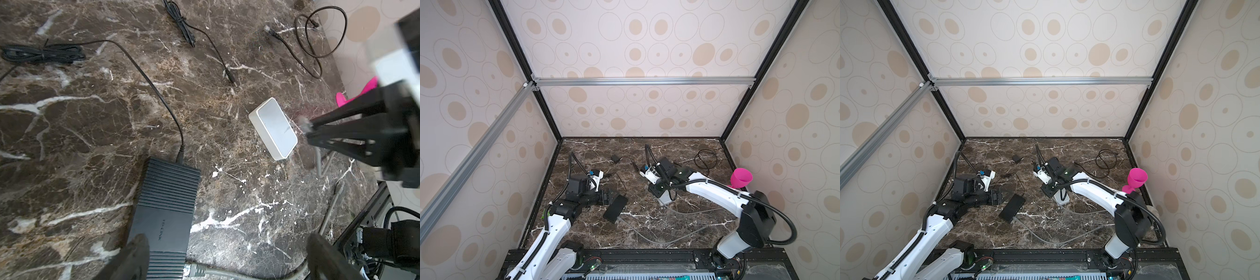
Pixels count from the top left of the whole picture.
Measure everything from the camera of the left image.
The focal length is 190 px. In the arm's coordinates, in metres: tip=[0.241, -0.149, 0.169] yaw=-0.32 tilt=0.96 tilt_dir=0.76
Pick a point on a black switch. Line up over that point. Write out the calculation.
Black switch: at (165, 210)
Where the gripper would land: (153, 226)
Offset right in the picture ≈ 0.012 m
Offset up in the picture ≈ 0.015 m
Picture right, in the arm's axes = (cos(yaw), sin(yaw)) = (cos(-0.32), sin(-0.32)) = (0.949, -0.315)
Picture up, in the arm's axes = (-sin(yaw), cos(yaw)) = (0.315, 0.949)
Move = offset right × picture right + offset up × picture up = 0.012 × (0.949, -0.315) + 0.015 × (0.315, 0.949) = (0.016, 0.010) m
Target = tip + move = (0.241, -0.149) + (0.016, 0.010) = (0.257, -0.139) m
Distance to move = √(0.016² + 0.010²) = 0.019 m
Lined up to begin with (within 0.02 m)? 0.019 < 0.02, so yes
